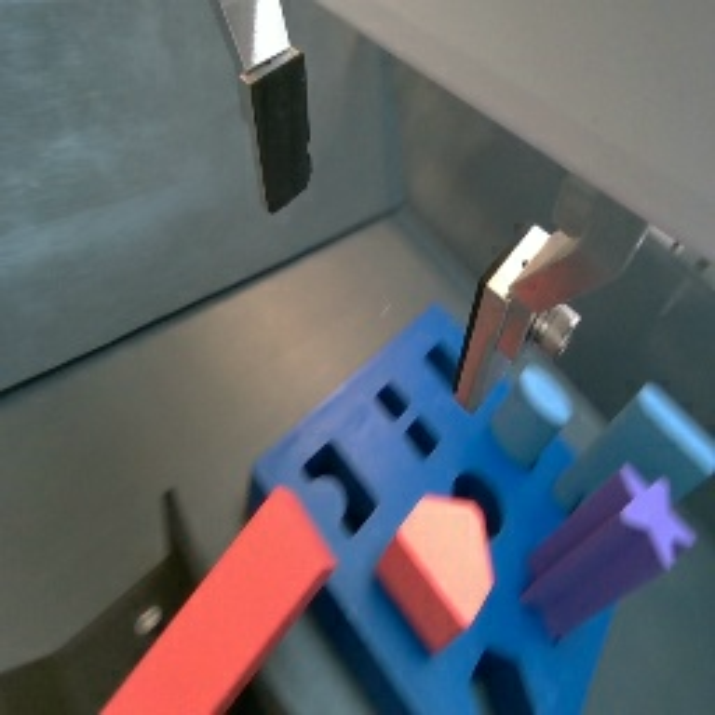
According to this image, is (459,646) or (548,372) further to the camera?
(548,372)

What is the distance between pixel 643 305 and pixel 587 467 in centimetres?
20.0

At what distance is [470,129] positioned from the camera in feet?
1.71

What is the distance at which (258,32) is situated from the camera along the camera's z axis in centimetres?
13.5

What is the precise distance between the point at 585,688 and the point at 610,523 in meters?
0.10

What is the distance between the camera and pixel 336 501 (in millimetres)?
300

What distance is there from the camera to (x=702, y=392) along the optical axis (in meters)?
0.42

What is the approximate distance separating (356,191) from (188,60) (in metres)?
0.21

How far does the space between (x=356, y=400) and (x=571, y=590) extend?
17.6 cm

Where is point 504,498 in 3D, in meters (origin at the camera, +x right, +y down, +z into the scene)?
(0.121, 0.083, 0.340)

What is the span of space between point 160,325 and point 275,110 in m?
0.29

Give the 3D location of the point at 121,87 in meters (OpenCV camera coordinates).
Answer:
(-0.193, -0.172, 0.366)

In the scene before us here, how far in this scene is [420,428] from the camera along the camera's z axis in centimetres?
36.0

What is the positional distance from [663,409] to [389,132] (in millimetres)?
411

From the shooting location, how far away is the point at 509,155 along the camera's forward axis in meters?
0.50

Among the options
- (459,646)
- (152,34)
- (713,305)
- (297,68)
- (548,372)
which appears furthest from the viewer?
(548,372)

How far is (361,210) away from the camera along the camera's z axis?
54.5cm

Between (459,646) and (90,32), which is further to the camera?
(90,32)

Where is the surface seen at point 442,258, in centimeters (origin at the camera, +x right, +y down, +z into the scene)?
(12.0, -9.6, 56.4)

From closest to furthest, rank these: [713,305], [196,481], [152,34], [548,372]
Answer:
[196,481] < [152,34] < [713,305] < [548,372]

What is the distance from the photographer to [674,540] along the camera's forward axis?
0.754ft

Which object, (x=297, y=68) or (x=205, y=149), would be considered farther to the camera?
(x=205, y=149)

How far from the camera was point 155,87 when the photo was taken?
15.11 inches
